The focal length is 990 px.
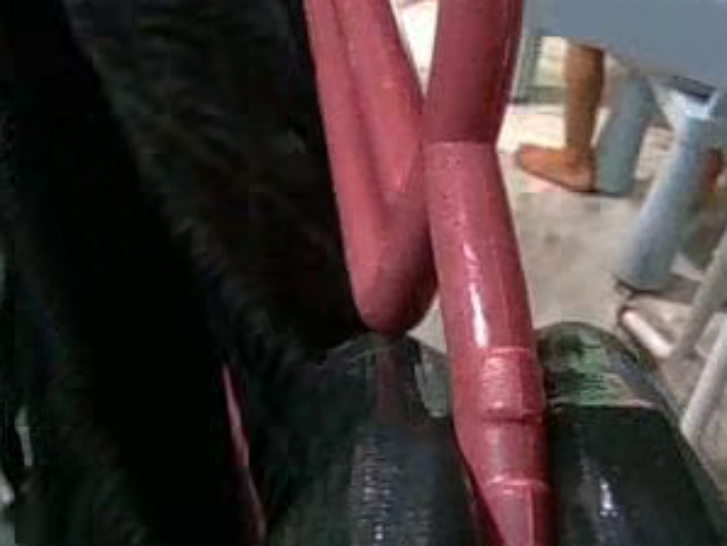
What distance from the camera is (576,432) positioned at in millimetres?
69

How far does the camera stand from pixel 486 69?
0.08 m

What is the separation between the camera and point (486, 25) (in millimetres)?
82

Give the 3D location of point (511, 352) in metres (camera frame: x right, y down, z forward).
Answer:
(0.011, 0.006, 0.072)

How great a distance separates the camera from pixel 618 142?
1486mm

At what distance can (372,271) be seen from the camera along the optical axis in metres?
0.10

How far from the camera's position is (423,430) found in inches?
2.72

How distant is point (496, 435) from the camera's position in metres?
0.07

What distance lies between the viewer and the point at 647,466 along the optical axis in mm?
65

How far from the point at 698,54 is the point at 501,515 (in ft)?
1.27

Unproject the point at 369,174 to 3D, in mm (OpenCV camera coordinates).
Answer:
(1, -11, 114)

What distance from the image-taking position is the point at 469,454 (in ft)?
0.23

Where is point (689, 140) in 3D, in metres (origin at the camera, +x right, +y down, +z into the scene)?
(0.413, -0.169, 1.238)
